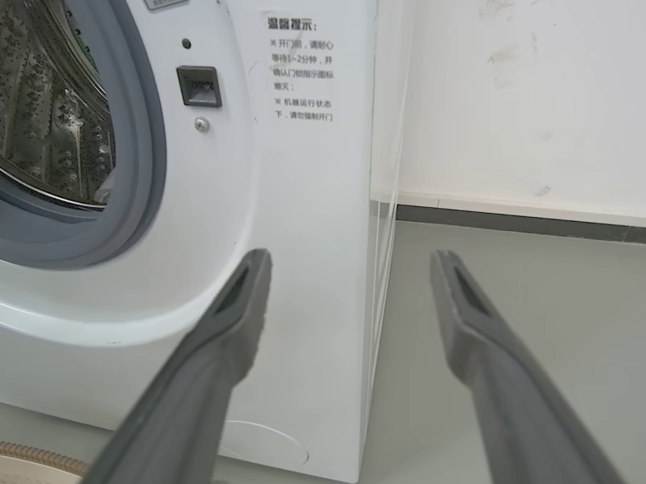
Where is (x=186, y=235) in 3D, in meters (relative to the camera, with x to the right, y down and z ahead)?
(-0.100, -0.005, 0.300)

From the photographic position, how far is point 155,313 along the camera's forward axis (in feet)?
1.199

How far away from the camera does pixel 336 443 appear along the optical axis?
1.370ft

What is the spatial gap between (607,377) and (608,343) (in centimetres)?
7.2

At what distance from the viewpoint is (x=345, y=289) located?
27.2 centimetres

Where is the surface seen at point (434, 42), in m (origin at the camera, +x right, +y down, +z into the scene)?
(0.196, -0.351, 0.690)

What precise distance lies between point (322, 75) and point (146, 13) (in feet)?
0.332

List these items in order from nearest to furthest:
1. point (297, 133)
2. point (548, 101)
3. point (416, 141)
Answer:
point (297, 133)
point (548, 101)
point (416, 141)

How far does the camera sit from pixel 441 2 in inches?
25.60

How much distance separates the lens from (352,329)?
29.6 centimetres

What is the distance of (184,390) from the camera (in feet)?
0.235

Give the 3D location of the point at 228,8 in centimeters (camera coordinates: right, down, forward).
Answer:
(-4.2, -10.4, 17.7)

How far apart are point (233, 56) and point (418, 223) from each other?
75.0 cm

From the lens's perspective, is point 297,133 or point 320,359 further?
point 320,359

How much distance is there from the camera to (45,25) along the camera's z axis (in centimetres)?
62.7

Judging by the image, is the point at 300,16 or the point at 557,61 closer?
the point at 300,16

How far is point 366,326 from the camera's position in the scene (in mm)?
306

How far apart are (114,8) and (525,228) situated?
0.852 m

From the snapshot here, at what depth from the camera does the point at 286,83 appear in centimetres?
19.2

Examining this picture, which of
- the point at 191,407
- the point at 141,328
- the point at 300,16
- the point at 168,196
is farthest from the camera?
the point at 141,328

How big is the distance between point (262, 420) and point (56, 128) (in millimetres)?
527

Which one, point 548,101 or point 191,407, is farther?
point 548,101
